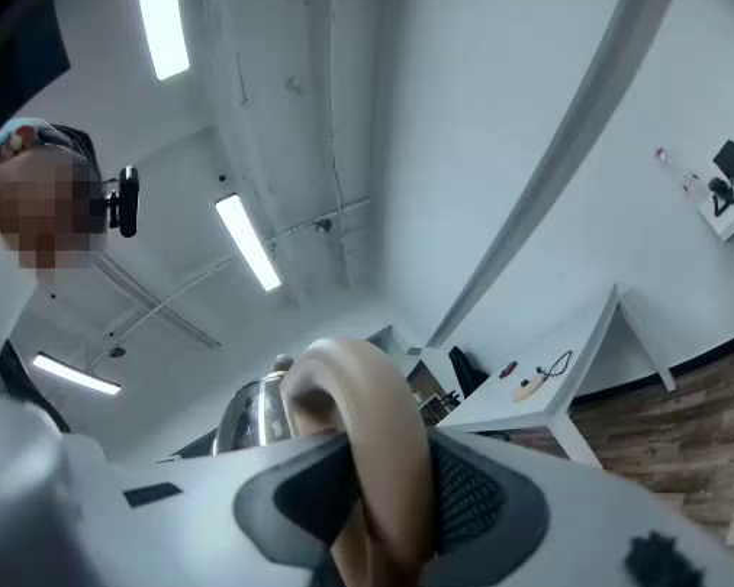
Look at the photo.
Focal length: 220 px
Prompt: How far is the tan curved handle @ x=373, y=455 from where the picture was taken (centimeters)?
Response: 7.1

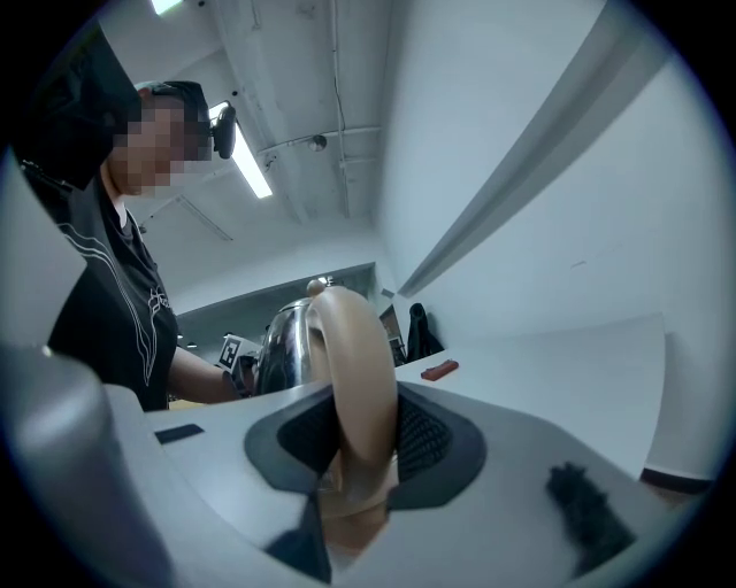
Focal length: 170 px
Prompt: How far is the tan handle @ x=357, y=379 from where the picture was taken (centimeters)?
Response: 7.7

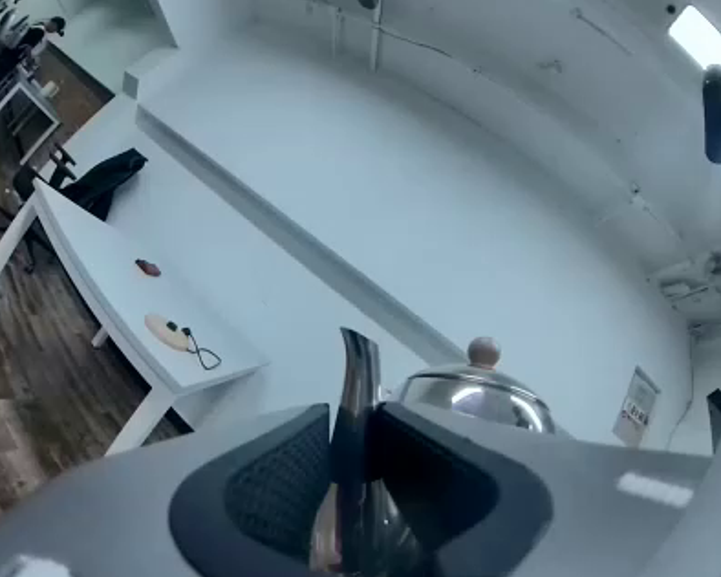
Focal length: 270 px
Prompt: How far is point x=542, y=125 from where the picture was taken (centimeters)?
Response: 162.7

